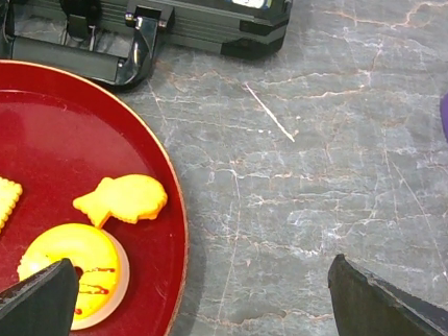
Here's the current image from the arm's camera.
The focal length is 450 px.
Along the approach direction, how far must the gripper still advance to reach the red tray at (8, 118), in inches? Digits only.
8.0
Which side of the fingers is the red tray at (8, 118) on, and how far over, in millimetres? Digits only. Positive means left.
155
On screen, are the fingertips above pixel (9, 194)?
no
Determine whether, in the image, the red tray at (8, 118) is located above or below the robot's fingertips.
above
